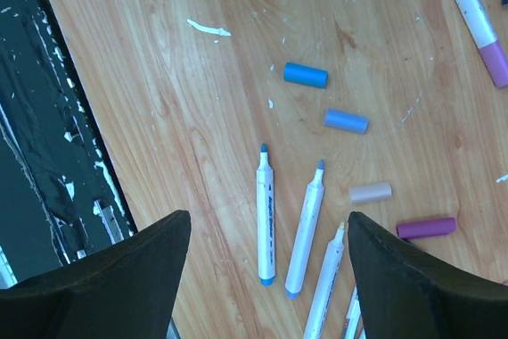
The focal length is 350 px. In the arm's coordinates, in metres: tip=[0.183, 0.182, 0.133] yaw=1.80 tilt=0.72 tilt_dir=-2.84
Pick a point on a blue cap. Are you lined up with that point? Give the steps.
Blue cap: at (337, 119)
Where the gripper would land if lowered vertically: (283, 178)
Offset right in the image ≈ 0.039 m
Offset up in the image ≈ 0.044 m
Image right, in the arm's axes = (cos(yaw), sin(yaw)) = (cos(1.80), sin(1.80)) = (-0.227, 0.974)
Image up, in the arm's axes = (-sin(yaw), cos(yaw)) = (-0.974, -0.227)
Move = offset right · image right + offset up · image up = 0.039 · (-0.227, 0.974) + 0.044 · (-0.974, -0.227) = (-0.052, 0.028) m
New position = tip + move = (0.183, 0.182) + (-0.052, 0.028) = (0.131, 0.210) m
Length of the move = √((-0.052)² + 0.028²) = 0.059 m
Lined up (within 0.02 m)? 0.059 ≥ 0.02, so no
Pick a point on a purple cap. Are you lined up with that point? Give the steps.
Purple cap: at (438, 227)
Where the gripper would land if lowered vertically: (283, 178)
Offset right in the image ≈ 0.115 m
Offset up in the image ≈ -0.033 m
Image right, in the arm's axes = (cos(yaw), sin(yaw)) = (cos(1.80), sin(1.80)) = (-0.227, 0.974)
Image up, in the arm's axes = (-sin(yaw), cos(yaw)) = (-0.974, -0.227)
Move = offset right · image right + offset up · image up = 0.115 · (-0.227, 0.974) + (-0.033) · (-0.974, -0.227) = (0.006, 0.120) m
New position = tip + move = (0.183, 0.182) + (0.006, 0.120) = (0.189, 0.302) m
Length of the move = √(0.006² + 0.120²) = 0.120 m
Lined up (within 0.02 m)? 0.120 ≥ 0.02, so no
